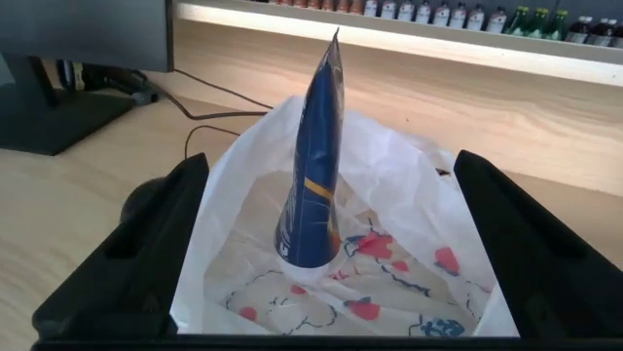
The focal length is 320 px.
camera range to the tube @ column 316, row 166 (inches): 7.6
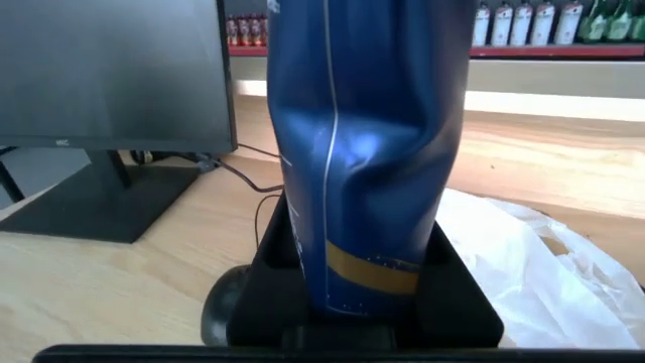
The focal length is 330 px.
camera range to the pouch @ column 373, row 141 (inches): 1.9
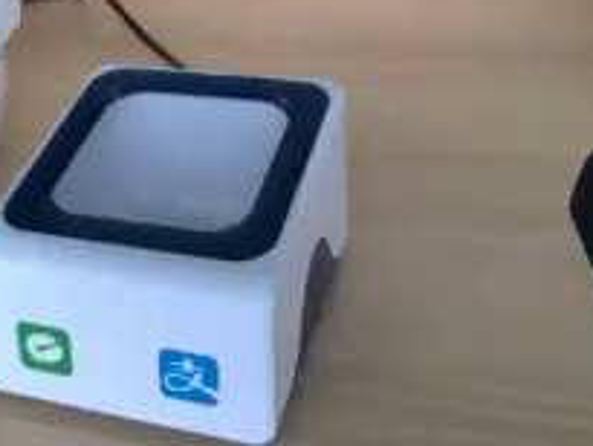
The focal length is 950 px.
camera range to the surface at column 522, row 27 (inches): 20.8
